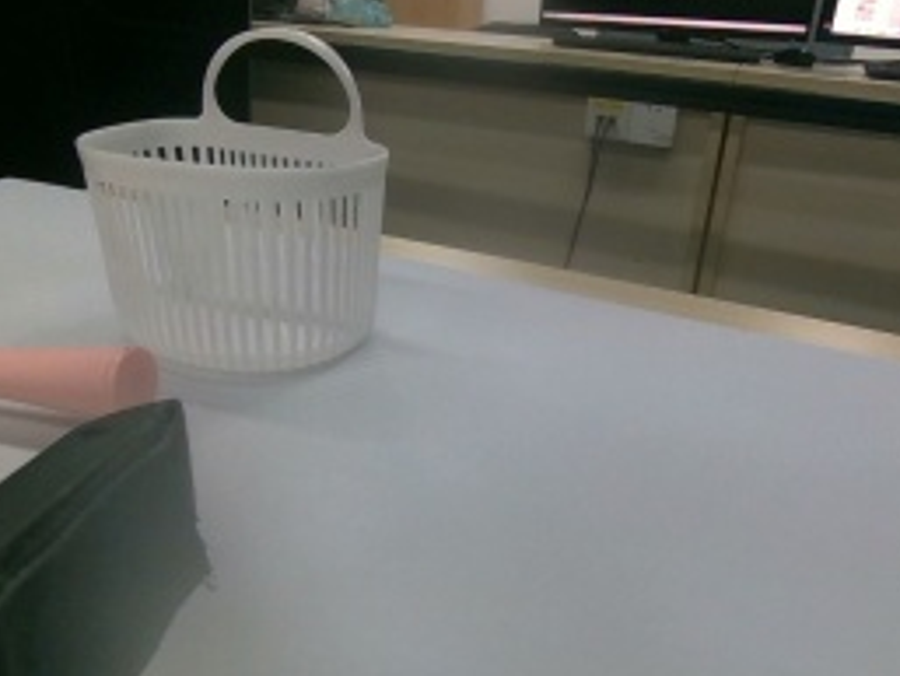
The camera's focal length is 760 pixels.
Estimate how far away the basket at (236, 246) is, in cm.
33.4
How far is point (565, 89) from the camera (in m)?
1.471
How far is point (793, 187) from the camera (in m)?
1.411
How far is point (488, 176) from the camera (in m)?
1.605
